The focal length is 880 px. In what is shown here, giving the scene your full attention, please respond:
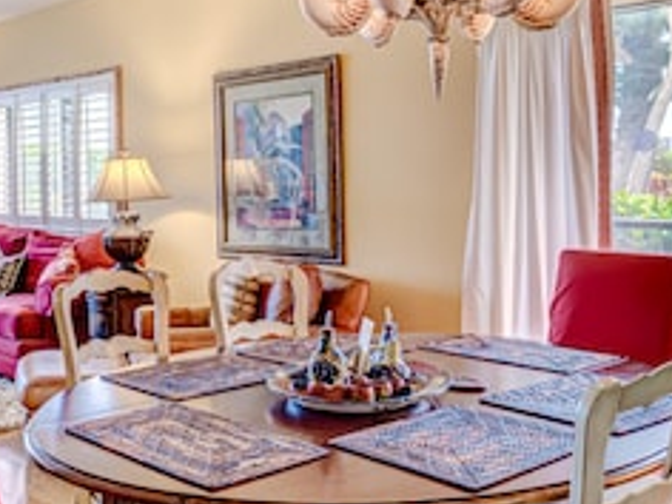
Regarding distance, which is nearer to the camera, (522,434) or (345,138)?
(522,434)

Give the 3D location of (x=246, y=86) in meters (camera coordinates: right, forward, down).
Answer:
(-0.54, 5.20, -0.99)

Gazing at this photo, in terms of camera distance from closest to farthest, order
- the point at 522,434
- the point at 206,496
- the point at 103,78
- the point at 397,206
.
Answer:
the point at 206,496 → the point at 522,434 → the point at 397,206 → the point at 103,78

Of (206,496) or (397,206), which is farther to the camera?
(397,206)

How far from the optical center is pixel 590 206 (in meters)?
3.96

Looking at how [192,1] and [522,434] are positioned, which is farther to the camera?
[192,1]

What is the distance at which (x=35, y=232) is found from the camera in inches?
257

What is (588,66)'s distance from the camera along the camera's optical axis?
12.8ft

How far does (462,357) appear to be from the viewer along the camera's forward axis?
114 inches

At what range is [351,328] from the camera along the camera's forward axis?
4442 millimetres

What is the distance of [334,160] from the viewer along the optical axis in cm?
484

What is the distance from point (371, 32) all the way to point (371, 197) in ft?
7.27

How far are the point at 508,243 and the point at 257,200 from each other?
168cm

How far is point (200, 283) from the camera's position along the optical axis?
569cm

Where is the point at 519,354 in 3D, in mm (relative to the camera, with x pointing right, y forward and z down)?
(523, 2912, 293)

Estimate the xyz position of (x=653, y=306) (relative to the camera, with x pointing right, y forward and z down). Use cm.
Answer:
(99, 321, 15)

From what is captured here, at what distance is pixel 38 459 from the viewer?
1805 mm

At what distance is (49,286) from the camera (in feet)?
17.8

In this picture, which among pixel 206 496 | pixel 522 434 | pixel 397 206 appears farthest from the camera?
pixel 397 206

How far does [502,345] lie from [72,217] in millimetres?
4355

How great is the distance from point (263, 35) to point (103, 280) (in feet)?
8.72

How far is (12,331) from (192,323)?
1.41 meters

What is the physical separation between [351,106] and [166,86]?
158cm
